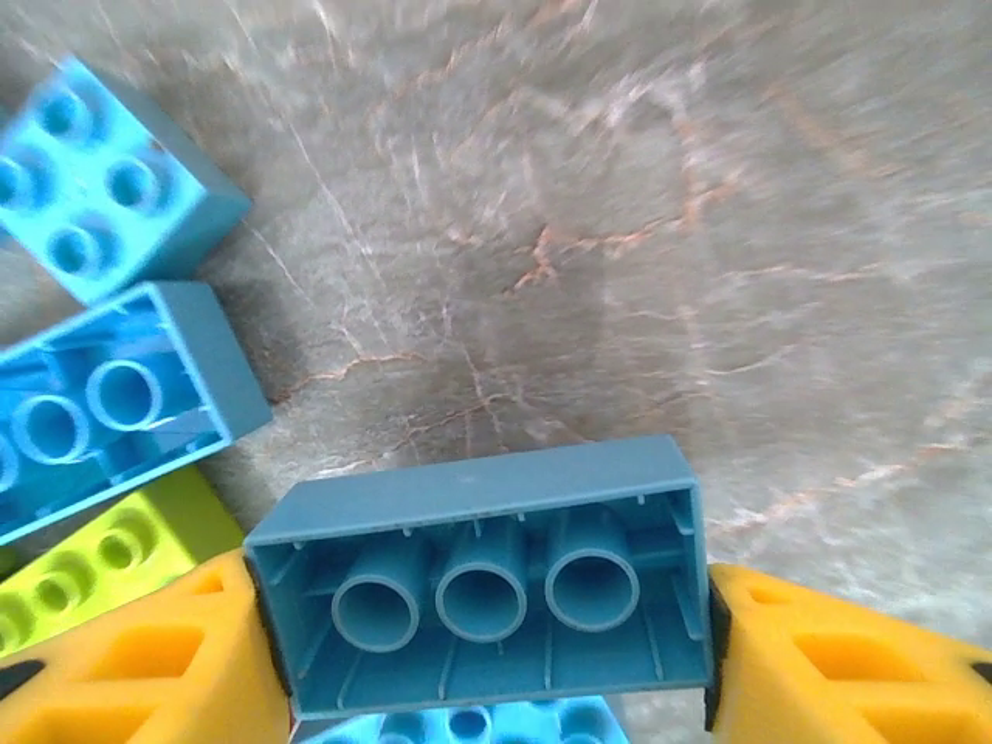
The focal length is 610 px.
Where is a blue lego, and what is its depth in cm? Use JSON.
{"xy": [529, 574], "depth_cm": 9.1}
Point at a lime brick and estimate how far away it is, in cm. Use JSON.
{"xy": [171, 526], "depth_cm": 11.6}
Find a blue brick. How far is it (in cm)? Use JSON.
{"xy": [112, 197], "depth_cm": 10.4}
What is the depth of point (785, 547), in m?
0.13
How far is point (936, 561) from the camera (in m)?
0.13
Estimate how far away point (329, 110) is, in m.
0.12
